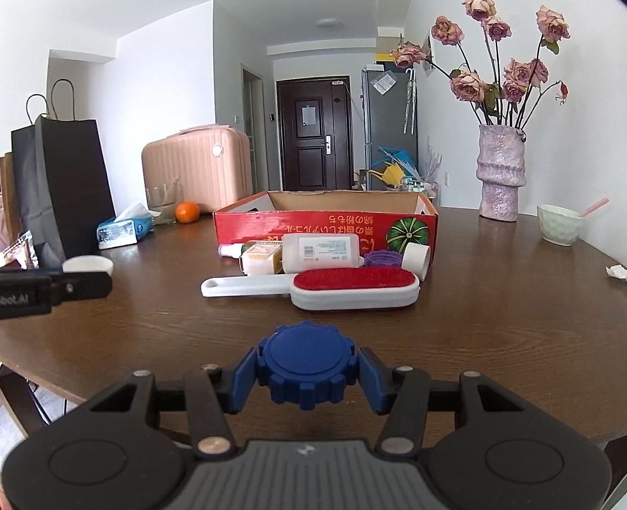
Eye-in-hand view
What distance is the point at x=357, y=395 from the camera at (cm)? About 19.3 cm.
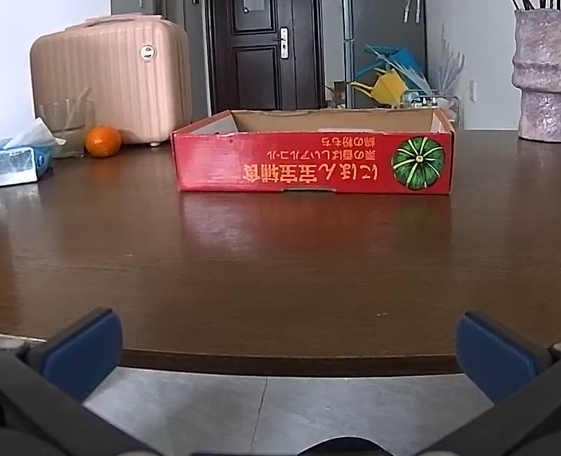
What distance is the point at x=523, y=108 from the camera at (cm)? About 86.2 cm.
